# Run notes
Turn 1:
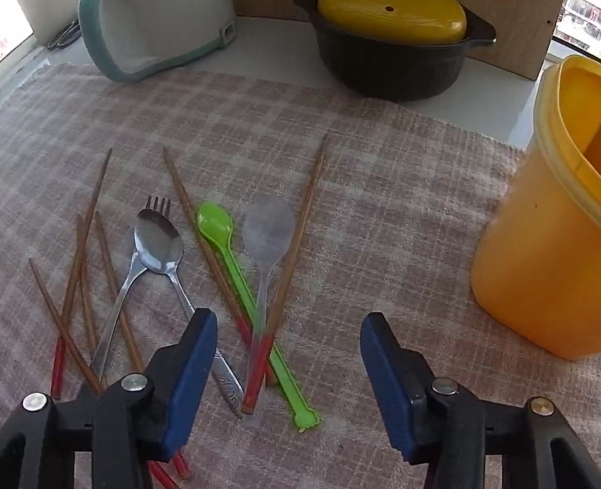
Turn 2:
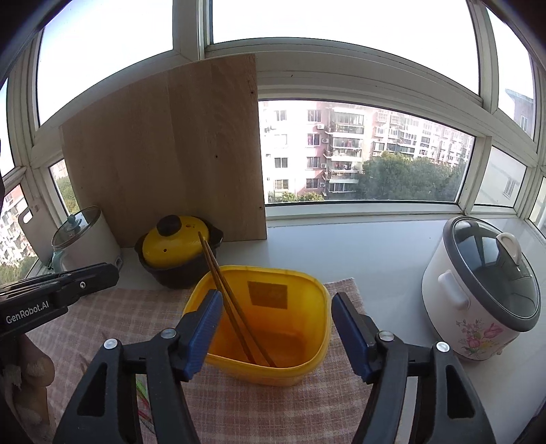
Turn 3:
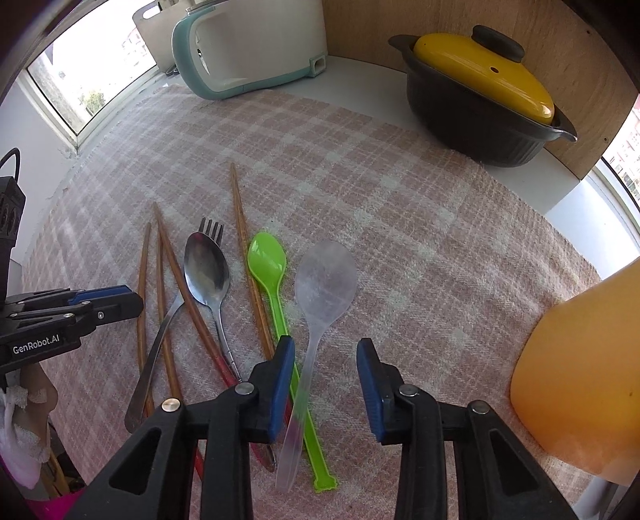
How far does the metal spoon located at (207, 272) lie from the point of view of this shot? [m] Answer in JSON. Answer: {"answer_m": 0.152}
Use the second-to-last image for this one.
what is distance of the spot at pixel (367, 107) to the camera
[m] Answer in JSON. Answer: {"answer_m": 0.409}
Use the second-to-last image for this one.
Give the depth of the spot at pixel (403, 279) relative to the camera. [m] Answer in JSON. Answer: {"answer_m": 0.381}
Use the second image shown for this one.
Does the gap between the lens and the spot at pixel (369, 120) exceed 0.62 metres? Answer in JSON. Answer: {"answer": false}
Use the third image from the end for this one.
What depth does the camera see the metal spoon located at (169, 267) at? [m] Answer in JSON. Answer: {"answer_m": 0.234}
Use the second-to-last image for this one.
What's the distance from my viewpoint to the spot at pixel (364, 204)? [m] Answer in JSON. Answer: {"answer_m": 0.573}
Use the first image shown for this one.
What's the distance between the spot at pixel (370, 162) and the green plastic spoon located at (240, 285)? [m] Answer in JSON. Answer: {"answer_m": 0.139}
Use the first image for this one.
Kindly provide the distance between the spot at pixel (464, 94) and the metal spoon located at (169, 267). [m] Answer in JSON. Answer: {"answer_m": 0.324}
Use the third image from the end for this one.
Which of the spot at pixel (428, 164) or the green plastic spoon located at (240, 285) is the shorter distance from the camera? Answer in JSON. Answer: {"answer": "green plastic spoon located at (240, 285)"}
